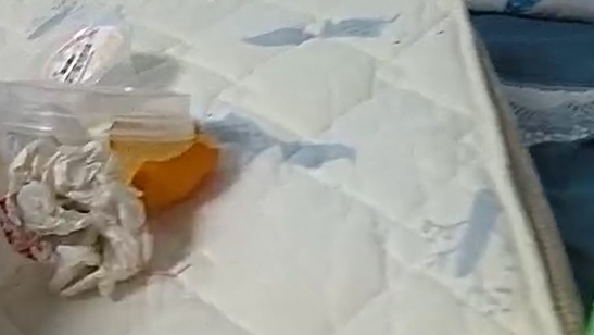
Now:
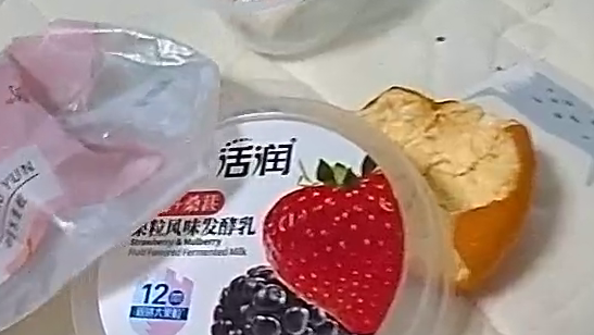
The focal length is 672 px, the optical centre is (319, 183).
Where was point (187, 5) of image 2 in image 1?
[30, 101]
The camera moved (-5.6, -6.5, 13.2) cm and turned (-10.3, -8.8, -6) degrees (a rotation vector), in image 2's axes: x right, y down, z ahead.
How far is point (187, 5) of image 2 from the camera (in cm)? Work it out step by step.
In image 1: (30, 101)
Lens distortion: too large to triangulate
Estimated depth ≈ 26.1 cm
